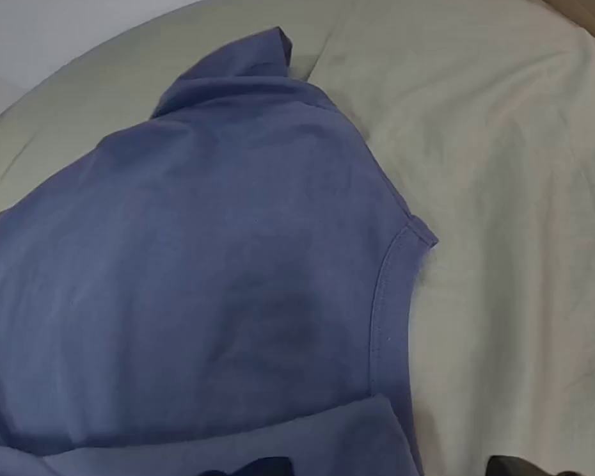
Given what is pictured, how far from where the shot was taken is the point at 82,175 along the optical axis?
293 mm

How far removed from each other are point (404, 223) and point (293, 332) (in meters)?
0.08

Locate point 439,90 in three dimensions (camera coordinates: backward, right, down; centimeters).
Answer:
(-27.8, 11.1, -12.9)

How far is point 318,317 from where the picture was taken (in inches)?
6.75

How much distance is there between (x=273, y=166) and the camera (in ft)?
0.77

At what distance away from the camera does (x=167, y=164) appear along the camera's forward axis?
26.6cm

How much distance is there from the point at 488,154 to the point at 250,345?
0.19 m

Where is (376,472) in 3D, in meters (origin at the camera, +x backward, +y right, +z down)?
(-0.145, 0.034, 0.111)

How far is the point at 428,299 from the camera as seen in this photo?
16.6cm

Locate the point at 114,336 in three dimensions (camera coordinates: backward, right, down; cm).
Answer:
(-19.8, -11.1, 5.2)

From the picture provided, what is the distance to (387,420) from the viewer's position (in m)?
0.14

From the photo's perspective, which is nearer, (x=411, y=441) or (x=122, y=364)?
(x=411, y=441)

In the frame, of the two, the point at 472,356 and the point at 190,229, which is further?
the point at 190,229

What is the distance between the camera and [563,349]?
0.13 meters

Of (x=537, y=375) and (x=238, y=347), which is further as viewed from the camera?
(x=238, y=347)

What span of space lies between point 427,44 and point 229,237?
0.30m

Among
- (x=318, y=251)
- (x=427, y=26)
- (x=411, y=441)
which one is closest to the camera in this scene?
(x=411, y=441)

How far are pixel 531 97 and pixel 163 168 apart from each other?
0.30 m

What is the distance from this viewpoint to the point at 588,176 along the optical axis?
191 mm

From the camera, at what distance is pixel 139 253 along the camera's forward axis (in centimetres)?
25.4

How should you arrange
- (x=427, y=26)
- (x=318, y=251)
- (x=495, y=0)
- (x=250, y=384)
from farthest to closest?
(x=495, y=0), (x=427, y=26), (x=318, y=251), (x=250, y=384)

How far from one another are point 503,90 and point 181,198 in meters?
0.27

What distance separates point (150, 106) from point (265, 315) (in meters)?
0.32
